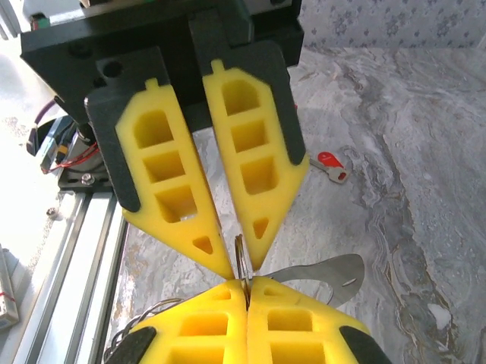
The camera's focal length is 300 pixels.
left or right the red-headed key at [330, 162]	Right
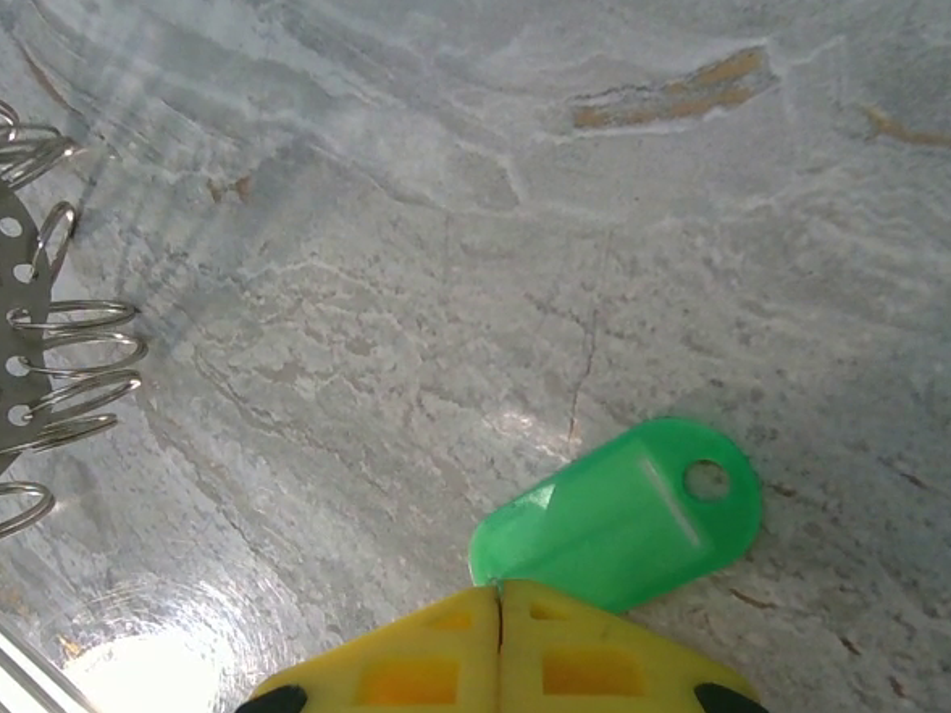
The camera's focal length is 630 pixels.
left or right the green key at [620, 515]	Right
